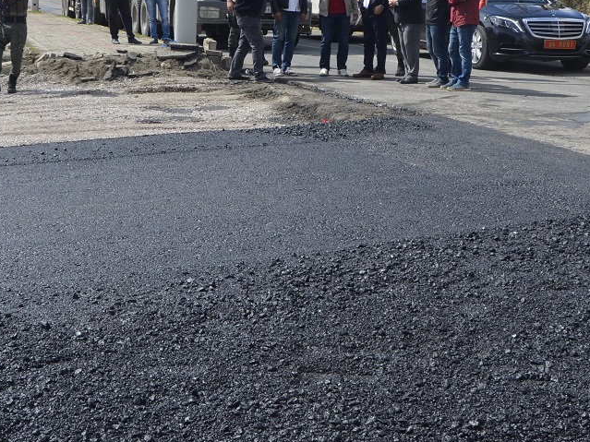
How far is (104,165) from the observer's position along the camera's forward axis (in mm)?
7736

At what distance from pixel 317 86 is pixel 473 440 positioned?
1012cm

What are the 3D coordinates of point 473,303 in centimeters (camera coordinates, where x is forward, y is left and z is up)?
(452, -79, -36)

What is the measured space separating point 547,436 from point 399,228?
2459 mm

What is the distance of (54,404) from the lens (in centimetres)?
353

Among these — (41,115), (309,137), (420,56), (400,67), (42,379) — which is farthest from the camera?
(420,56)

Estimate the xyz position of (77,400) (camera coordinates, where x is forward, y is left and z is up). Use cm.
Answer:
(357, 76, -62)

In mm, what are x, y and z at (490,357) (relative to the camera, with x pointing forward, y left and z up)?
(3965, -757, -524)

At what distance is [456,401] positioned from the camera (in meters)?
3.62

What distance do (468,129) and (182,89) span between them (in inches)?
176

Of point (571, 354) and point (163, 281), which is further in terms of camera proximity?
point (163, 281)

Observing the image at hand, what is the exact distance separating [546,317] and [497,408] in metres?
0.88

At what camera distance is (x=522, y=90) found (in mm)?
13220

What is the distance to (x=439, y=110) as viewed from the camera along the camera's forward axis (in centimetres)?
1098

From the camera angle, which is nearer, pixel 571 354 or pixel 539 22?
pixel 571 354

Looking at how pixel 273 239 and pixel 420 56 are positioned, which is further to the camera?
pixel 420 56

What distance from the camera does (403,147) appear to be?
8.42 meters

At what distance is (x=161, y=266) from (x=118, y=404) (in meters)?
1.56

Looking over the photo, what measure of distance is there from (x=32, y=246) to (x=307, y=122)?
16.3 ft

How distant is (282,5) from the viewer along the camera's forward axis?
1357 centimetres

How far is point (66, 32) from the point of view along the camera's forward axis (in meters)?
23.4

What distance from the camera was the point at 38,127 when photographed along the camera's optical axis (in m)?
9.90

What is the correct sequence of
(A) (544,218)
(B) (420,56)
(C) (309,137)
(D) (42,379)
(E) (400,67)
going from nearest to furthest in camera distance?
(D) (42,379)
(A) (544,218)
(C) (309,137)
(E) (400,67)
(B) (420,56)
